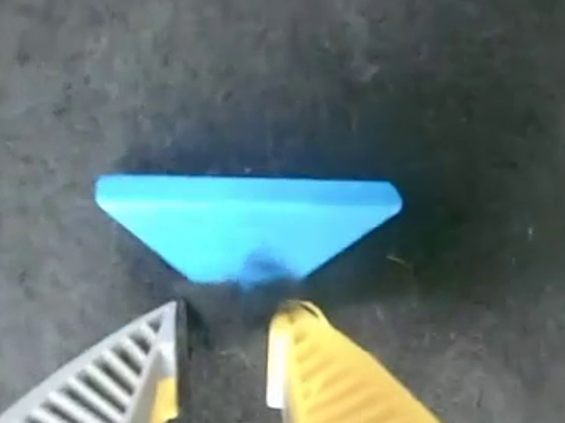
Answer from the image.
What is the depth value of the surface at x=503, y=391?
About 144 mm
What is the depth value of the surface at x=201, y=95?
About 111 mm
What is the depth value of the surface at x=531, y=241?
About 129 mm
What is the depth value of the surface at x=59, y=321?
About 127 mm
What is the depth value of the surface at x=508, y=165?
About 122 mm
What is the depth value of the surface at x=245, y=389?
About 138 mm
